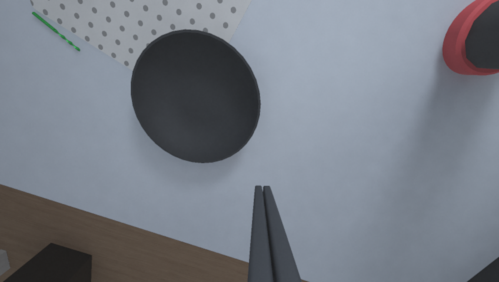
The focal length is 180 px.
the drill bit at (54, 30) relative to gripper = left: 0.285 metres / up: 0.161 metres / forward: 0.159 metres
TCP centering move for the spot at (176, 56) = left: 0.109 metres / up: 0.123 metres
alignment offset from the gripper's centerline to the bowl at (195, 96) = left: 0.092 metres / up: 0.071 metres
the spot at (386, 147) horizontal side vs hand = right
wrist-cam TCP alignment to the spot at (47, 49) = left: 0.310 metres / up: 0.138 metres
